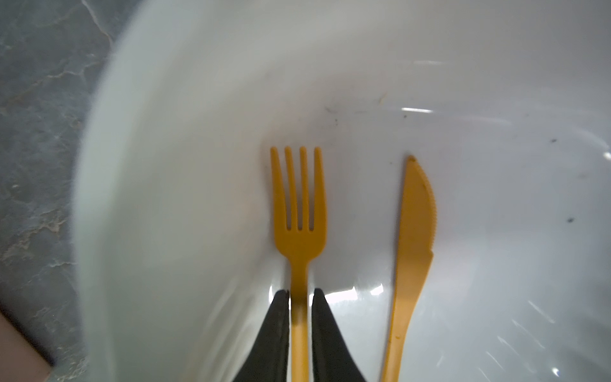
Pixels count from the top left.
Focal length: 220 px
### What's the distance to pixel (72, 151) from the camera position?
0.096 m.

### How far away from the viewer does pixel (499, 174) sit?
0.083 m.

### Tell me which of pixel (412, 116) and pixel (195, 303) sits nearer to the lens.
Pixel (412, 116).

